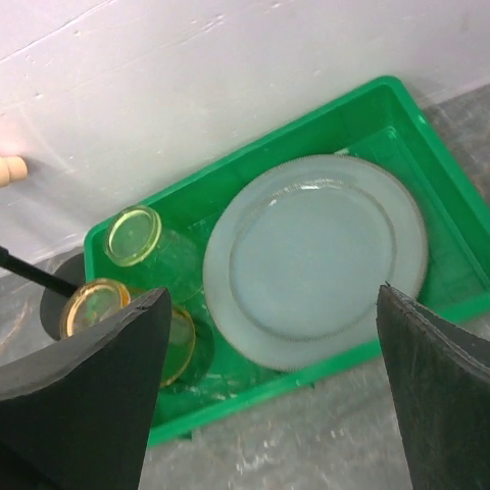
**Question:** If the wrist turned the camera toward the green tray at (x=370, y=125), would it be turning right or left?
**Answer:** right

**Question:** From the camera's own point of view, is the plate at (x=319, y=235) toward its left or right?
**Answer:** right

